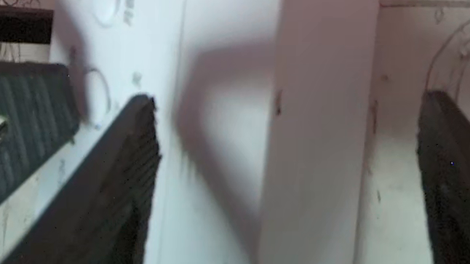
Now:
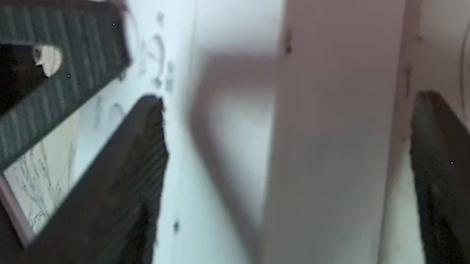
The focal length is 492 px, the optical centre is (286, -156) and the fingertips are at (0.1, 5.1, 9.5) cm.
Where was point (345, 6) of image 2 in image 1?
[324, 57]
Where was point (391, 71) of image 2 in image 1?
[362, 111]
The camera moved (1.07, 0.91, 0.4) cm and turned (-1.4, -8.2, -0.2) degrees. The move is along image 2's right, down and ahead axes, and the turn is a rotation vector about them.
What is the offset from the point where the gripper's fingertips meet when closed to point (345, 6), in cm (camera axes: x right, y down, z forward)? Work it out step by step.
In image 1: (324, 57)
Lens distortion: small
Without the rotation = (324, 57) rotated by (1.4, 8.2, 0.2) degrees = (395, 47)
Disparity in x = 395 - 345 = 50 px
Pixels from centre = 395 - 286 = 109 px
Depth = (focal length × move right - pixels from centre × move ahead) / disparity = (492 × 1.07 - 109 × 0.4) / 50 = (526.44 - 43.6) / 50 = 482.84 / 50 = 9.7 cm
Right of the camera ≈ 1.2 cm
Down from the camera ≈ 3.0 cm
Offset = (right, down, depth) - fingertips = (1.2, 3.0, 9.7) - (0.1, 5.1, 9.5) = (1.1, -2.1, 0.2) cm
Would the fingertips close on that exact spot? no
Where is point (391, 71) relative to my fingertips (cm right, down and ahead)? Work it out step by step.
In image 1: (362, 111)
Lens distortion: small
Without the rotation = (362, 111) rotated by (1.4, 8.2, 0.2) degrees = (434, 104)
Disparity in x = 434 - 391 = 43 px
Pixels from centre = 434 - 286 = 148 px
Depth = (focal length × move right - pixels from centre × move ahead) / disparity = (492 × 1.07 - 148 × 0.4) / 43 = (526.44 - 59.2) / 43 = 467.24 / 43 = 10.9 cm
Right of the camera ≈ 2.3 cm
Down from the camera ≈ 4.7 cm
Offset = (right, down, depth) - fingertips = (2.3, 4.7, 10.9) - (0.1, 5.1, 9.5) = (2.2, -0.4, 1.4) cm
Would the fingertips close on that exact spot? maybe
